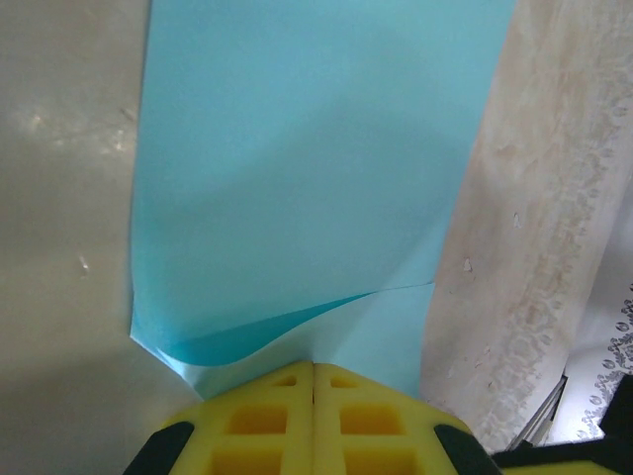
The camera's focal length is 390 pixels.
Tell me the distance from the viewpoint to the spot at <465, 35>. 10.3 centimetres
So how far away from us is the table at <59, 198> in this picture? 4.7 centimetres
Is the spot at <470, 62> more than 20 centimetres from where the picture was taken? No
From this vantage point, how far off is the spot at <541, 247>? 24.0 centimetres
